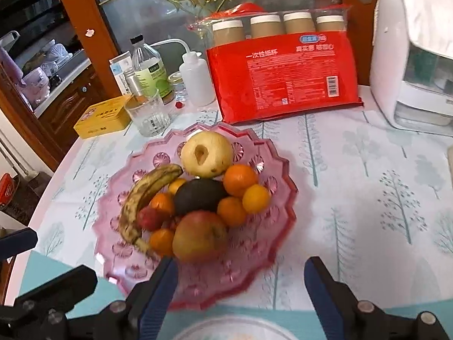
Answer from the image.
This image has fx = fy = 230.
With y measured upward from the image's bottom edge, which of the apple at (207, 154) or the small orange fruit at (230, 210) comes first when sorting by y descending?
the apple
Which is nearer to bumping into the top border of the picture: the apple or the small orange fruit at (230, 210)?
the apple
